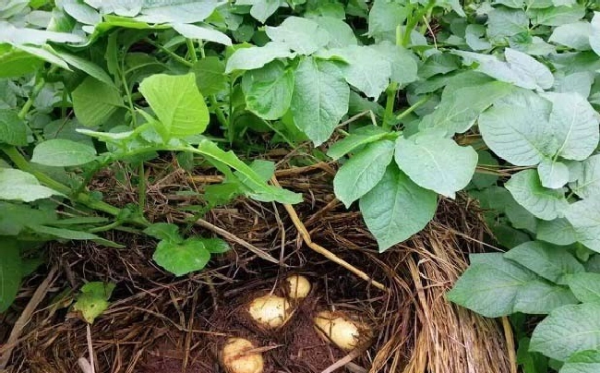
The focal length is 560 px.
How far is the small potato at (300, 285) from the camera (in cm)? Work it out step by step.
Opposite edges: (287, 287), (311, 287)
True span ≈ 4.4 cm
Span in the image = 311 - 287 = 24 px
Depth = focal length * true span / span in the image = 560 * 4.4 / 24 = 102.7 cm
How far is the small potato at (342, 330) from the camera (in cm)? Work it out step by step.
Opposite edges: (315, 315), (368, 339)
True span ≈ 10.1 cm
Span in the image = sqrt((368 - 315)^2 + (339 - 315)^2) = 58 px
Depth = focal length * true span / span in the image = 560 * 10.1 / 58 = 97.5 cm
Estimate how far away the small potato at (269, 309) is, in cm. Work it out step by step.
Opposite edges: (246, 309), (292, 309)
True span ≈ 8.1 cm
Span in the image = 292 - 246 = 46 px
Depth = focal length * true span / span in the image = 560 * 8.1 / 46 = 98.6 cm
